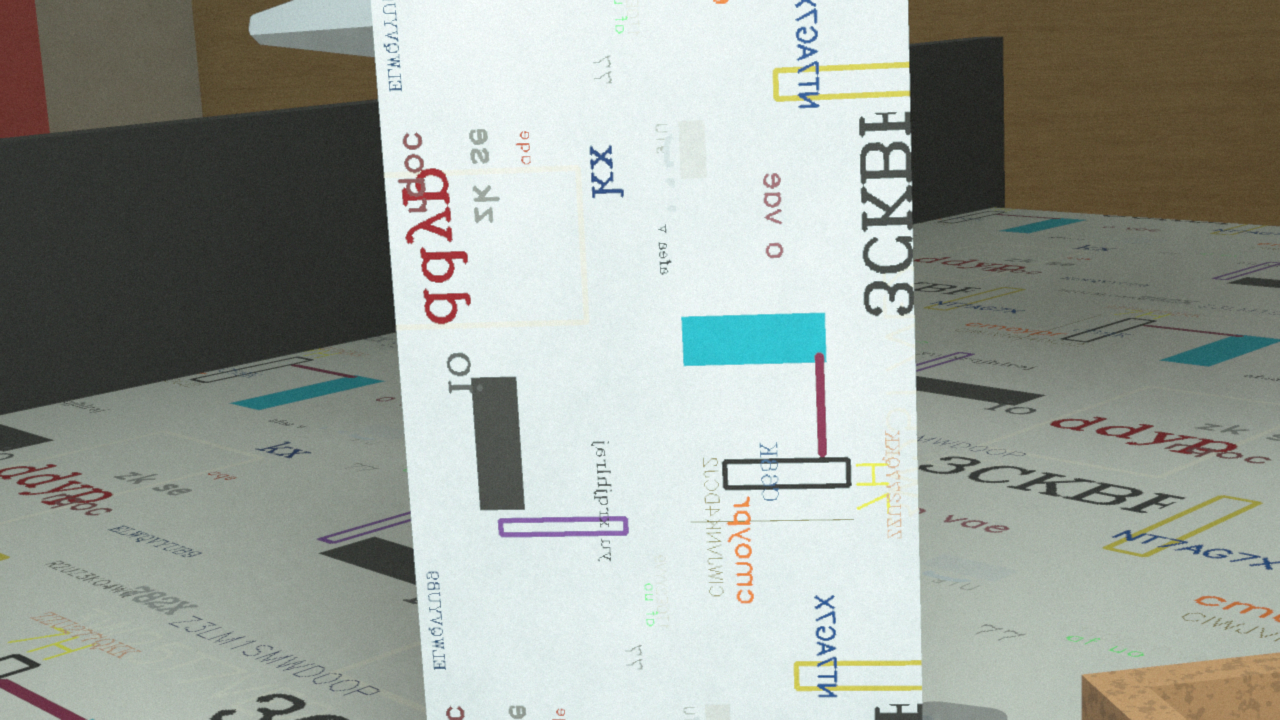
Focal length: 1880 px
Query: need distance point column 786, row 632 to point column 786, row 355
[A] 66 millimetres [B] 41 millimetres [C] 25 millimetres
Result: B
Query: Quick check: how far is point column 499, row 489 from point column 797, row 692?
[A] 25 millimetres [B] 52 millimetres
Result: B
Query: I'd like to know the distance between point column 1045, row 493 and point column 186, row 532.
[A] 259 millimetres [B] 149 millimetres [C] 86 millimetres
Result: A
